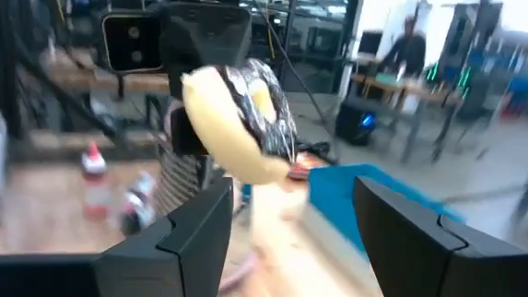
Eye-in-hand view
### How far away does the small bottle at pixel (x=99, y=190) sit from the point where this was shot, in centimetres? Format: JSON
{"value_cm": 46.4}

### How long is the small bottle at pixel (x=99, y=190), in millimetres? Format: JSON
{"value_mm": 121}

